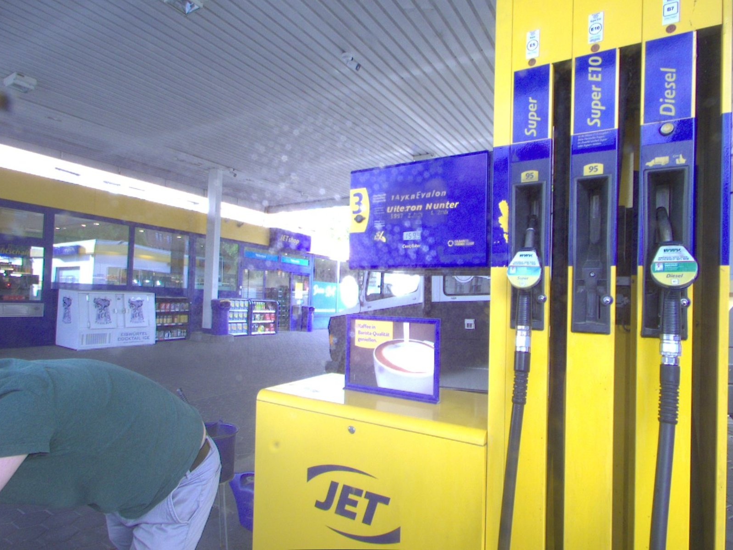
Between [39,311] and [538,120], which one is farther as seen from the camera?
[39,311]

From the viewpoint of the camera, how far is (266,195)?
15523 mm

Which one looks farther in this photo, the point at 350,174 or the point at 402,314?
the point at 402,314

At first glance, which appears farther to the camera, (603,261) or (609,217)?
(609,217)

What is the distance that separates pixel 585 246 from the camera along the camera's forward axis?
1.51 m

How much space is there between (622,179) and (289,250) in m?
15.5

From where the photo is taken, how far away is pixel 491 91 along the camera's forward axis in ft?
3.91

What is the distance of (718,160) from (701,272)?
0.35 m

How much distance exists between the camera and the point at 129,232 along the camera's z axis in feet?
42.5

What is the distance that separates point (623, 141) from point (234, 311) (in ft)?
43.1

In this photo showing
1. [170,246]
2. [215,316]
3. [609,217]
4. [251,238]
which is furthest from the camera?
[170,246]

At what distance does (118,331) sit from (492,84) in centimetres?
1049

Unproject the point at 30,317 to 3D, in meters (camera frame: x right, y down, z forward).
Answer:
(-7.05, 0.85, 9.06)

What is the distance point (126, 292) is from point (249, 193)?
6282mm

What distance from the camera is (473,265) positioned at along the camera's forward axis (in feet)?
4.85

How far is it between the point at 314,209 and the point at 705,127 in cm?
1573

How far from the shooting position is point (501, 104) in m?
1.22

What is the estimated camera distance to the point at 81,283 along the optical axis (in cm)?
996

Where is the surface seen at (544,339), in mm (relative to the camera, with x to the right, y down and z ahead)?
(1895, 672, 4924)

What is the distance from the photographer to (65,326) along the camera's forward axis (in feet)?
30.3

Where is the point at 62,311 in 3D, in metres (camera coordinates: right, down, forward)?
(-6.58, 0.76, 9.36)

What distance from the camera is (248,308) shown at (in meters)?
13.9

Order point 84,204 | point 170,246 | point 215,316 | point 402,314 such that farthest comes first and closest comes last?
1. point 170,246
2. point 215,316
3. point 84,204
4. point 402,314
